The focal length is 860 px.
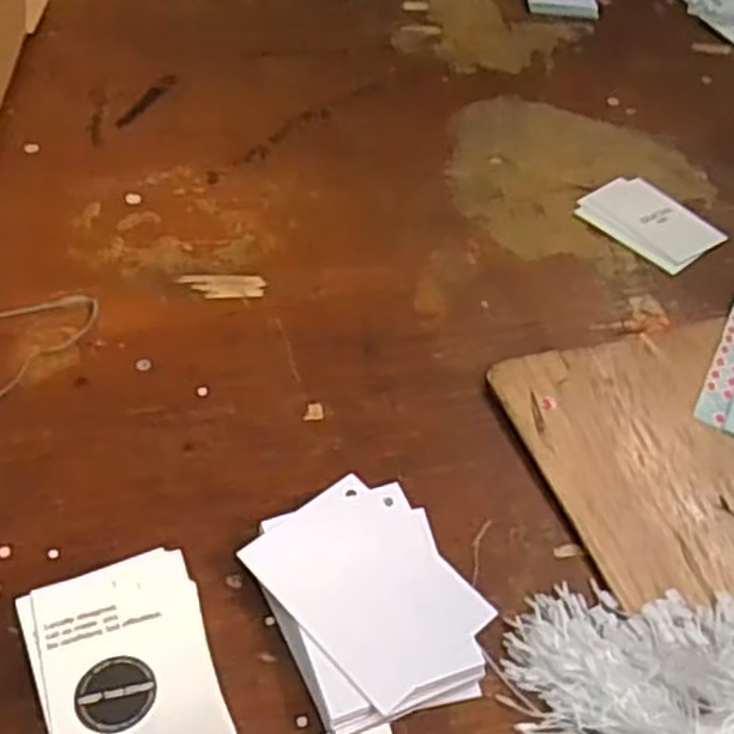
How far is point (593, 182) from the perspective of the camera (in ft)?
2.143

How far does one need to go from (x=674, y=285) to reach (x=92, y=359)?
379 millimetres

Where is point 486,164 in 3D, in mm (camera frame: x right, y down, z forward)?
(92, -156, 659)

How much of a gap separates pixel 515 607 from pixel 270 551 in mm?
120

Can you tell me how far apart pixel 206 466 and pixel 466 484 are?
13.7 centimetres

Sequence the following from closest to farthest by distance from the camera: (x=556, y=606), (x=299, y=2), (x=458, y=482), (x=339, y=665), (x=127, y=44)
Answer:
(x=339, y=665), (x=556, y=606), (x=458, y=482), (x=127, y=44), (x=299, y=2)

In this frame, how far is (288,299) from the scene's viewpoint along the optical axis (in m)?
0.545

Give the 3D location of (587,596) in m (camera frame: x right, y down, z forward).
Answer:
(0.107, 0.111, 0.416)

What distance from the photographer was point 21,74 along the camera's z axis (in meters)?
0.686

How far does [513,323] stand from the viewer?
54.4cm

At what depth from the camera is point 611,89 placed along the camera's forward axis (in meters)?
0.749

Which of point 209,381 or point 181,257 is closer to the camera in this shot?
point 209,381

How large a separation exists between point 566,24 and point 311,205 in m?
0.385

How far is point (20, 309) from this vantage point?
52.2 cm

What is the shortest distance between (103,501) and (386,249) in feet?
0.827

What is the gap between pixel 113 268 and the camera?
0.551m

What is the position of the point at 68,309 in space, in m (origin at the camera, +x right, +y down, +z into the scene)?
(-0.178, -0.034, 0.523)

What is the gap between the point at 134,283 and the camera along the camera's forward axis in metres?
0.543

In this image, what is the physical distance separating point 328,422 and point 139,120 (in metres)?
0.326

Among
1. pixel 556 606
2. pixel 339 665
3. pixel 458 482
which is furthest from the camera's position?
pixel 458 482

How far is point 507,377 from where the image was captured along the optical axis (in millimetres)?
503

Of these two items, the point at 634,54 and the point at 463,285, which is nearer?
the point at 463,285
